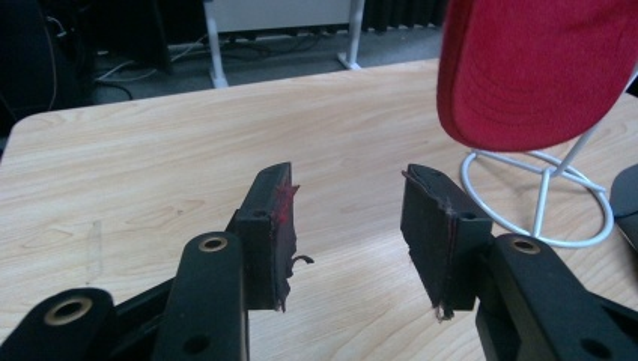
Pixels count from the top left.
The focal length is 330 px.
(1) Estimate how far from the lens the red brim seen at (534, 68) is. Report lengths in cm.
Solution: 14.1 cm
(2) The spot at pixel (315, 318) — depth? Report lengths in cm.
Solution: 21.5 cm
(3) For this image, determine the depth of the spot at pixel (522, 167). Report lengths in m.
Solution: 0.323 m
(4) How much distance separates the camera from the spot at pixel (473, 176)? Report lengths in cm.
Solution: 33.1 cm
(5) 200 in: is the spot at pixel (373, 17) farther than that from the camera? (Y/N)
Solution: N
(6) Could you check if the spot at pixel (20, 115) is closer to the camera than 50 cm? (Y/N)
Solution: N
